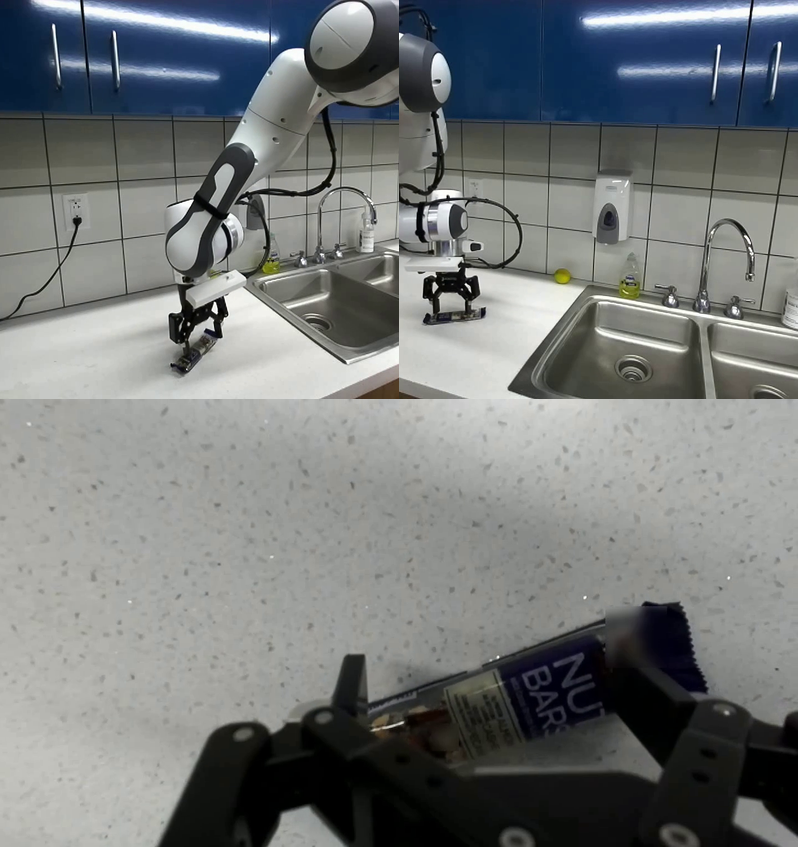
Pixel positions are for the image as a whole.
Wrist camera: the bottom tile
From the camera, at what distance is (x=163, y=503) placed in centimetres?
18.6

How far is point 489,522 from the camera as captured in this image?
0.588 ft

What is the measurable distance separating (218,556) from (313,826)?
0.13m

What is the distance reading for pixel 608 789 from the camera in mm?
89

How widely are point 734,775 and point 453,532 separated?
0.405 feet

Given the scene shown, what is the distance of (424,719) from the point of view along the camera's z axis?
0.18m

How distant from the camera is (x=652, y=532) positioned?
0.18 metres

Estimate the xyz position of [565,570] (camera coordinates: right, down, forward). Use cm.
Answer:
(6.5, -1.9, 18.2)

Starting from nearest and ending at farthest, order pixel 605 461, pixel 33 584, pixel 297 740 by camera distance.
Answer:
pixel 297 740 < pixel 605 461 < pixel 33 584

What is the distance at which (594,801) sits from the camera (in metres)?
0.09

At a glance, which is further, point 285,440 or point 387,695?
point 387,695

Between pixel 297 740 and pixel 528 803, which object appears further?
pixel 297 740

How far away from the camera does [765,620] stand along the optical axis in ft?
0.60

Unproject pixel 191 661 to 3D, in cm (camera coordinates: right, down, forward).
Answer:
(-9.4, 1.9, 20.1)

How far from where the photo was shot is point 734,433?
0.17 metres

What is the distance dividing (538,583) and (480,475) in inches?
1.92

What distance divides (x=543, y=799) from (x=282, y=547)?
141 mm
